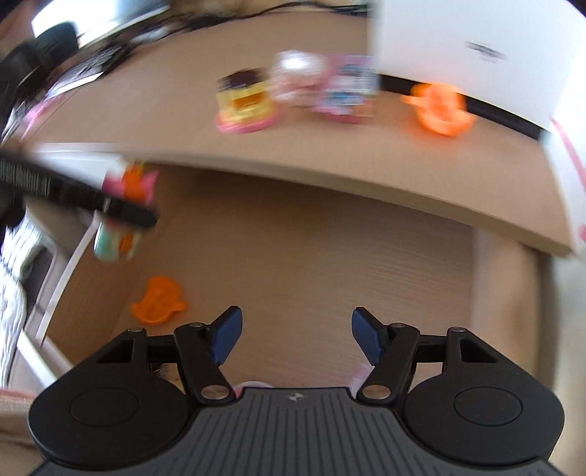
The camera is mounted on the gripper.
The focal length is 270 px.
> Of the two, the point at column 367, row 86 and the point at column 514, row 196, which one is farther back?
(A) the point at column 514, row 196
(B) the point at column 367, row 86
(B) the point at column 367, row 86
> Along the viewing direction, how far away is the point at column 480, row 123?
(A) 20.0 cm
(B) 34.5 cm
(A) 20.0 cm
> Not the pixel distance, the real one: how far is the point at column 514, row 196 from the point at column 358, row 28?
(A) 45.6 cm
(B) 93.4 cm
(C) 191.2 cm
(A) 45.6 cm
